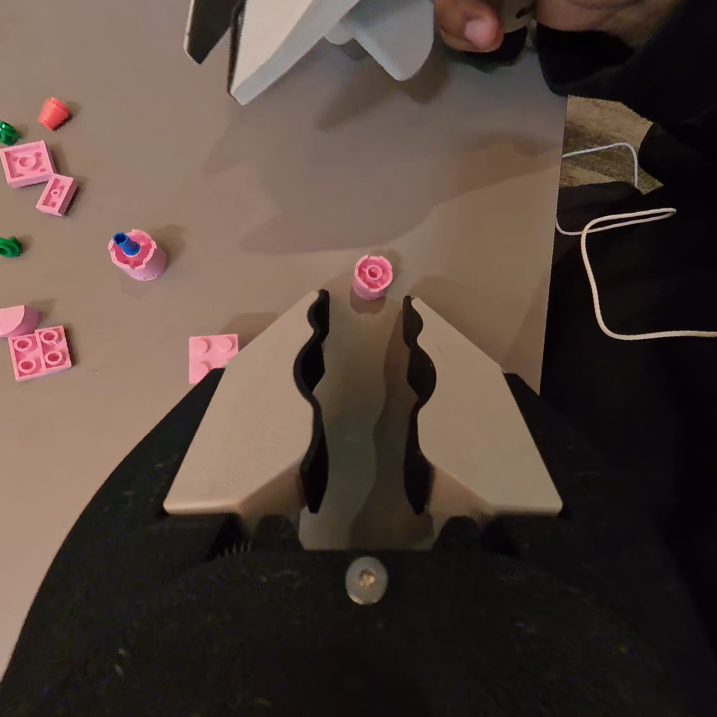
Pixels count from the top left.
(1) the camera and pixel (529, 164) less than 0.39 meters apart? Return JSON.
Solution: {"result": true}
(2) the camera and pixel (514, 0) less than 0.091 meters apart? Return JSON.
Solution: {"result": false}
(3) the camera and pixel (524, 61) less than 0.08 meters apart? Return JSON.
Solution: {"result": false}
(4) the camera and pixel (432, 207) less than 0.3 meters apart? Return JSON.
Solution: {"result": true}
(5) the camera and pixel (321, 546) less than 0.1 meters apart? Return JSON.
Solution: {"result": false}
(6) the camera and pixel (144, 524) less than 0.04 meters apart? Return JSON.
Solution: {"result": false}
